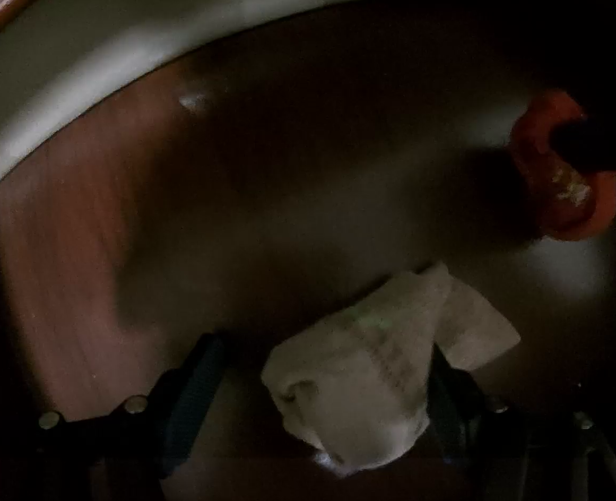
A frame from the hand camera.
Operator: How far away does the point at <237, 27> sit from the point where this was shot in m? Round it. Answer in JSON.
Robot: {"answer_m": 0.13}
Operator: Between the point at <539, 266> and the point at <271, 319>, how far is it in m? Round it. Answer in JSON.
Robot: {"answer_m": 0.13}
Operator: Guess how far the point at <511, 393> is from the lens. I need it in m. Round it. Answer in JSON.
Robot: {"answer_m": 0.12}
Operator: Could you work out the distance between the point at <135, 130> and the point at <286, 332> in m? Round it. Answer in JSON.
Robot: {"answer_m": 0.11}
